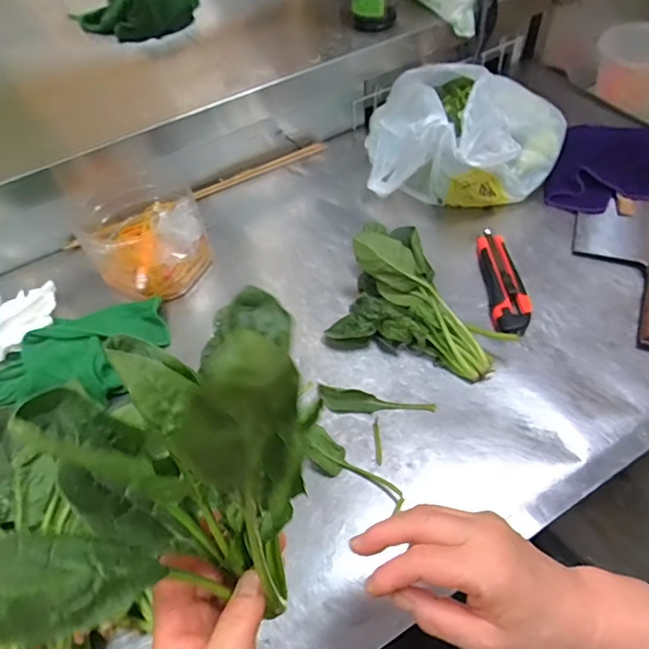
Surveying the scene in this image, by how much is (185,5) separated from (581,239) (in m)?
0.690

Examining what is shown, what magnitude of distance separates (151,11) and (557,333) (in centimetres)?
73.7

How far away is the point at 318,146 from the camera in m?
0.797

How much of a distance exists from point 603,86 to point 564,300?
0.700 meters

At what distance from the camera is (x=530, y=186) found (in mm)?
668

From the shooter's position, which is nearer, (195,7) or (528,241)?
(528,241)

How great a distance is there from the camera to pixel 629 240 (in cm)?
64.3

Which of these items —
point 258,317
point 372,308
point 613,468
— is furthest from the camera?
point 372,308

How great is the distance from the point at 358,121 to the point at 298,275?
0.341 meters

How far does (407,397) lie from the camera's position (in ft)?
1.718

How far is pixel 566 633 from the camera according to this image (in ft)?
0.924

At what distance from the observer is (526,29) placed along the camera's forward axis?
900 millimetres

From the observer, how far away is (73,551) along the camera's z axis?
0.744 ft

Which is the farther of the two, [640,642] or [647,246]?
[647,246]

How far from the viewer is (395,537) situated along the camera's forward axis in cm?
30.3

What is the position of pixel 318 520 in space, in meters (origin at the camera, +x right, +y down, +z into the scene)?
(-0.006, 0.176, 0.450)

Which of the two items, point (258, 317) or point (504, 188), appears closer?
point (258, 317)

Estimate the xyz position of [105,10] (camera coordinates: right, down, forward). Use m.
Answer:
(-0.348, -0.499, 0.797)

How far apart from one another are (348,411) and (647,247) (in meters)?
0.447

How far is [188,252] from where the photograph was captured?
0.611 meters

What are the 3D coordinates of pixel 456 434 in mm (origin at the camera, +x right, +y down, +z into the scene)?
(129, 108, 493)

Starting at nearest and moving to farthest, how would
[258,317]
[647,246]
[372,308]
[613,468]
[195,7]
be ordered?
[258,317], [613,468], [372,308], [647,246], [195,7]

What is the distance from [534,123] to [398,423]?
0.476 meters
